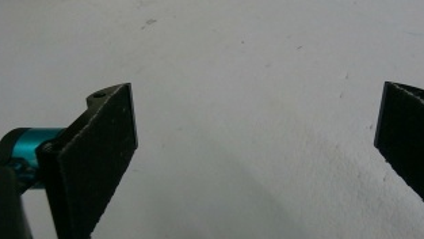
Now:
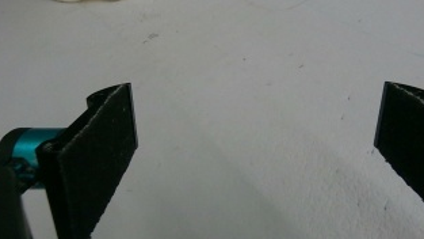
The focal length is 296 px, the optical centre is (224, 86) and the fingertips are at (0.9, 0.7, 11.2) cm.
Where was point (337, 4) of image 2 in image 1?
out of view
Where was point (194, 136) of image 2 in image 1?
[195, 118]
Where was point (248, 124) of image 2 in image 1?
[248, 104]
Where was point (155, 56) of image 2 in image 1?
[153, 41]
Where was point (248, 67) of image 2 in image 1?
[247, 49]
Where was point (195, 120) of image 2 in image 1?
[196, 102]
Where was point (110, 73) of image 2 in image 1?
[109, 60]
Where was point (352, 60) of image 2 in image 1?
[349, 40]
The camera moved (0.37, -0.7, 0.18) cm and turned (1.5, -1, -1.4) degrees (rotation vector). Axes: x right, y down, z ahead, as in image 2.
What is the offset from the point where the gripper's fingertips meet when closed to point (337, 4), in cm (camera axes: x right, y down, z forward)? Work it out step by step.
In image 1: out of view, so can't triangulate
Depth ≈ 28.7 cm
Right of the camera ≈ 11.1 cm
Down from the camera ≈ -8.0 cm
Offset = (right, down, depth) - fingertips = (11.1, -8.0, 28.7) - (0.9, 0.7, 11.2) = (10.2, -8.7, 17.5) cm
Between the fingers? no
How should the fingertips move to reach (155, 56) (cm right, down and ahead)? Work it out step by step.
In image 1: (153, 41)
Lens distortion: small
With the camera's turn undone = (153, 41) rotated by (-1.5, 1, 1.4) degrees = (160, 47)
Shift in y = 47 - 56 = -9 px, too small to triangulate
Depth ≈ 23.7 cm
Right of the camera = (x - centre x) × depth / focal length = (155 - 224) × 23.7 / 296 = -5.5 cm
Down from the camera = (y - centre y) × depth / focal length = (56 - 86) × 23.7 / 296 = -2.4 cm
Offset = (right, down, depth) - fingertips = (-5.5, -2.4, 23.7) - (0.9, 0.7, 11.2) = (-6.4, -3.1, 12.5) cm
Between the fingers? no
